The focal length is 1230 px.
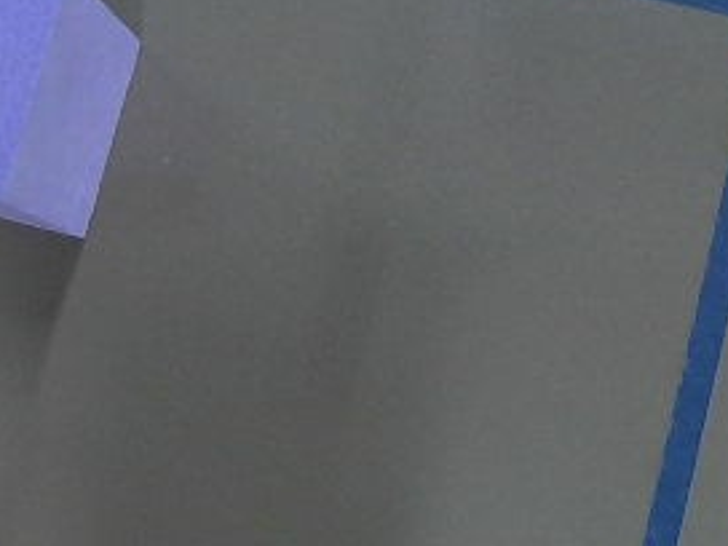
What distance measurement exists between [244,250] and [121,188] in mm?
40

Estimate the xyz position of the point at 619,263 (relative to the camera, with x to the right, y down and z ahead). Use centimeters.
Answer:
(7.4, -0.3, 35.6)

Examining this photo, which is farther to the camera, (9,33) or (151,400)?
(151,400)

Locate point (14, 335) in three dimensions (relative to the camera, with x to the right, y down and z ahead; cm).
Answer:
(-10.0, 1.9, 37.2)

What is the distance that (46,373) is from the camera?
14.55 inches

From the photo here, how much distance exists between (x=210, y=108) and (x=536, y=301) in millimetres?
111

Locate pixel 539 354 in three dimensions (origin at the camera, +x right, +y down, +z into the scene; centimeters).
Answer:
(5.1, 2.4, 35.5)

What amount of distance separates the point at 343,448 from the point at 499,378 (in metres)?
0.049

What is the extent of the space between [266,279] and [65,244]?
0.059 metres

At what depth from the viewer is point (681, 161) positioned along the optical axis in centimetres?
35.7

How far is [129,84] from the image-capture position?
0.376m

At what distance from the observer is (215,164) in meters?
0.371

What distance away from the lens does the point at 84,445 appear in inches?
14.42

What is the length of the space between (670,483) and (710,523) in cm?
1.6

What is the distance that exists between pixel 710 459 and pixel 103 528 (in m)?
0.177

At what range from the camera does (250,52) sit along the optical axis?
1.226 ft

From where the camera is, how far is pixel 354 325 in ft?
1.187

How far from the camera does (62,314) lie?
14.61 inches

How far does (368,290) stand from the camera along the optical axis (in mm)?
363

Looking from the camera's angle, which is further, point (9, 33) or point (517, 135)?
point (517, 135)
